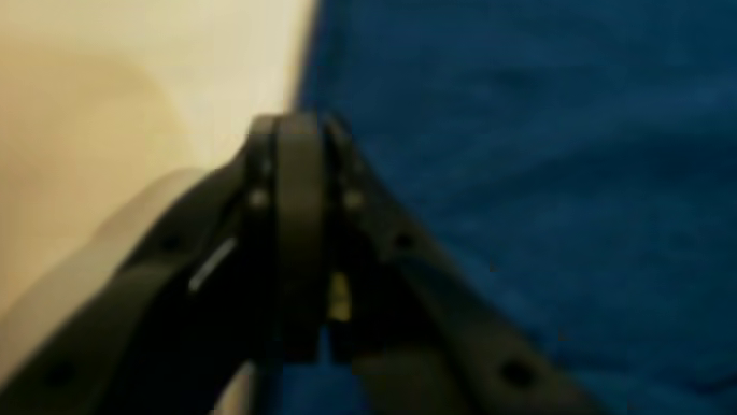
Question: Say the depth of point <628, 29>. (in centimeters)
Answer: About 20.6 cm

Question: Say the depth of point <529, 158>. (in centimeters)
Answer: About 19.3 cm

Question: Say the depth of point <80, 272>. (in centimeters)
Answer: About 13.9 cm

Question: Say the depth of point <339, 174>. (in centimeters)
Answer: About 10.2 cm

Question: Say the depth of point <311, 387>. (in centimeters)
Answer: About 16.3 cm

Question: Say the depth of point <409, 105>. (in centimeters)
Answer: About 18.3 cm

